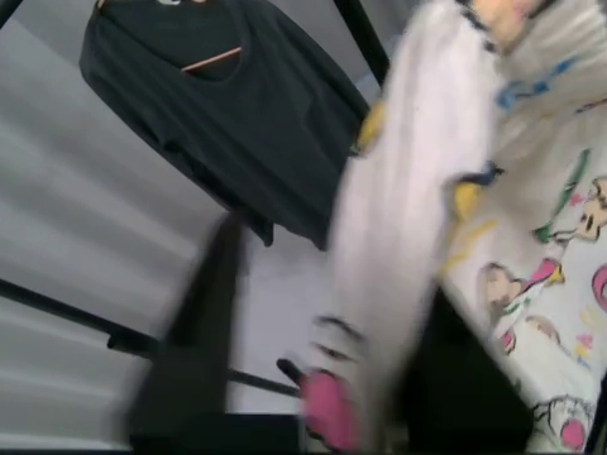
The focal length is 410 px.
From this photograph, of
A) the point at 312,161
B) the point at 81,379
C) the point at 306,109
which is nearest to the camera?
the point at 306,109

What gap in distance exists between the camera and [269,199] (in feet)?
2.71

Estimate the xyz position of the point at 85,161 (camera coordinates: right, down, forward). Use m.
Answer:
(-0.598, -0.182, 1.074)

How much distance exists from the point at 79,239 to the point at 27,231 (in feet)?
0.46

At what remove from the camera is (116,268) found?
127.6cm

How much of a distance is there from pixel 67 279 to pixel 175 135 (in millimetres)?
777

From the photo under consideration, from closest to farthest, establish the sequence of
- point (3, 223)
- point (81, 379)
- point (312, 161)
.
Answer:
1. point (312, 161)
2. point (3, 223)
3. point (81, 379)

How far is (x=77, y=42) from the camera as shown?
97.3 cm

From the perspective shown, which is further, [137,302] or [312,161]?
[137,302]

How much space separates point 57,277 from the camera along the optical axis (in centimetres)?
117.4

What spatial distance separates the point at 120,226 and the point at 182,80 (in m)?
0.80

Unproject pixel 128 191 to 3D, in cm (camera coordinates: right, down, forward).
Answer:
(-52.2, -10.8, 118.2)

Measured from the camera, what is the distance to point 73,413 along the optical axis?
52.36 inches

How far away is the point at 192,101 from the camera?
61.7cm

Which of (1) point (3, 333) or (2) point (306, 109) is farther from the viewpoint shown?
(1) point (3, 333)

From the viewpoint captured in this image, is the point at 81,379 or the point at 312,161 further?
the point at 81,379

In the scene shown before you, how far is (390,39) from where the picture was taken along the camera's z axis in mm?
1741

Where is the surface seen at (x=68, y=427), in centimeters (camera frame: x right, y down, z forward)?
(-79.0, 67.7, 130.5)

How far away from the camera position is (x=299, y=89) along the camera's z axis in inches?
22.58

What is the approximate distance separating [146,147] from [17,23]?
0.42 metres

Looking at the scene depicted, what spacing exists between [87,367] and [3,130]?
801mm

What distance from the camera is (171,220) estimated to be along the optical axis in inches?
52.21

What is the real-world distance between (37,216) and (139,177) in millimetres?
299
